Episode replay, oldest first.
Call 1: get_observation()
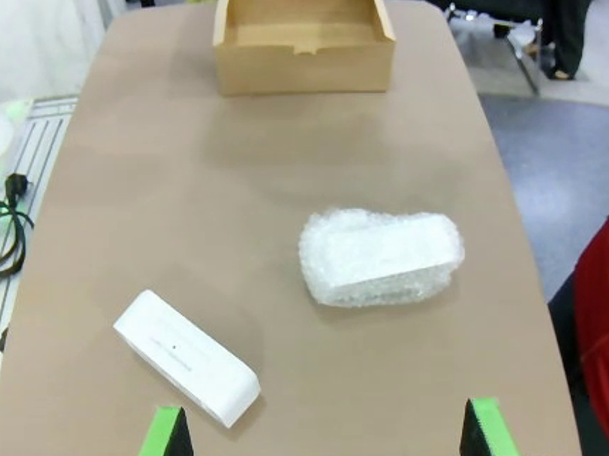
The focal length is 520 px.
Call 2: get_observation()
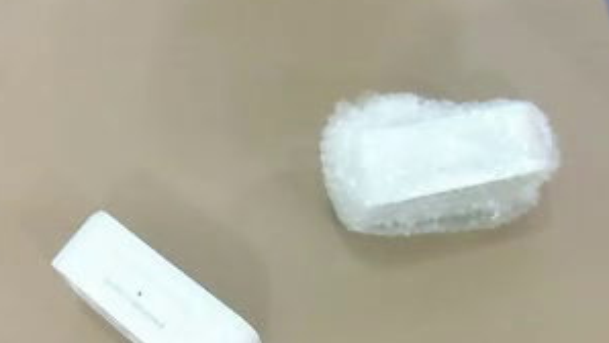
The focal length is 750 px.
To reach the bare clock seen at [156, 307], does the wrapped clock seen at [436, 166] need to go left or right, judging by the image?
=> left
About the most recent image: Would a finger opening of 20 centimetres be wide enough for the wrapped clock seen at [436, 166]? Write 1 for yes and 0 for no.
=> 1
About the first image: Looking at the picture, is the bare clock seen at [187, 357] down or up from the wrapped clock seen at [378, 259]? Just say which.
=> down
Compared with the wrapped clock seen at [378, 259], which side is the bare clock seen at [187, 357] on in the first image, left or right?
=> left
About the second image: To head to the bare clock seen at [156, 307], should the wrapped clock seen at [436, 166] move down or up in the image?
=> down
